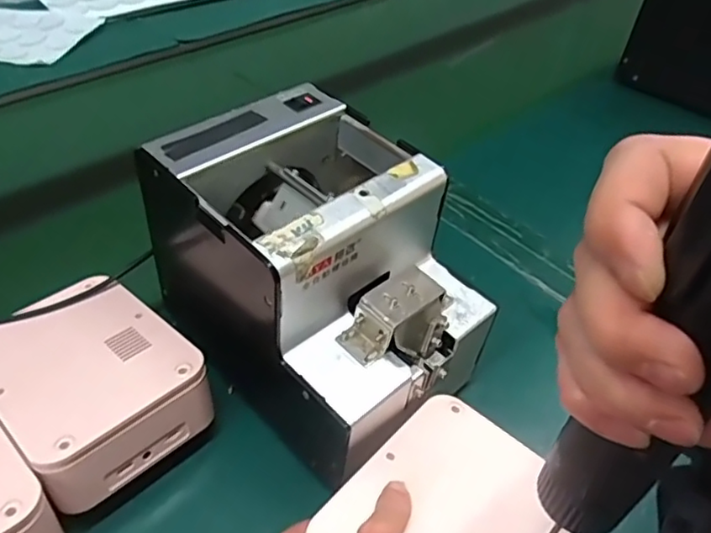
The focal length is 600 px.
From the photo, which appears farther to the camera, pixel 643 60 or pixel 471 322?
pixel 643 60

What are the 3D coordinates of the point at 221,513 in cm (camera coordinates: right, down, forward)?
(-7.5, 13.8, 33.8)

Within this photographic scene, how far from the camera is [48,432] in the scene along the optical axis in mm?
300

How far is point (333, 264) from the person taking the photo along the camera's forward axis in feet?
1.002

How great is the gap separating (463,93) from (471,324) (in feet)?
1.920

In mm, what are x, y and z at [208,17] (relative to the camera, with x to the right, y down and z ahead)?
(-208, -354, 858)

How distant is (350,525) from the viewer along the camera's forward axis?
0.283 metres

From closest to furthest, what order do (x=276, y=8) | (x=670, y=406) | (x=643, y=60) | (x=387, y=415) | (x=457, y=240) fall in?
(x=670, y=406) → (x=387, y=415) → (x=457, y=240) → (x=643, y=60) → (x=276, y=8)

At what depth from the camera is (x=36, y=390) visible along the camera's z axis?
1.058ft

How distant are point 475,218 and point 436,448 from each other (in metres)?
0.267

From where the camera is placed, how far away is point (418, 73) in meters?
0.860

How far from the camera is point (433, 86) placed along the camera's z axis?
86.1cm

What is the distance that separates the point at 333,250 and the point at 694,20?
0.577 meters

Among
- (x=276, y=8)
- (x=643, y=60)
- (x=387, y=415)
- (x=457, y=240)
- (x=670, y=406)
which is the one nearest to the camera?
(x=670, y=406)

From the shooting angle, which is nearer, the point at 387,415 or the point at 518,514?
the point at 518,514

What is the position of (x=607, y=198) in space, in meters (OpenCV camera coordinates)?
(0.069, -0.018, 0.165)

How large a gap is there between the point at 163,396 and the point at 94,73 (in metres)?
0.551

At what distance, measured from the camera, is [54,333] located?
14.10 inches

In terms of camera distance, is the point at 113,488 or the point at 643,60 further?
the point at 643,60

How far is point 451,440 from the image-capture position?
1.082 feet

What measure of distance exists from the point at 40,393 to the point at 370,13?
88.0 cm

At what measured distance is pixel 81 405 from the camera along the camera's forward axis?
0.313 m

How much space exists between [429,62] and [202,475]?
69.4 centimetres
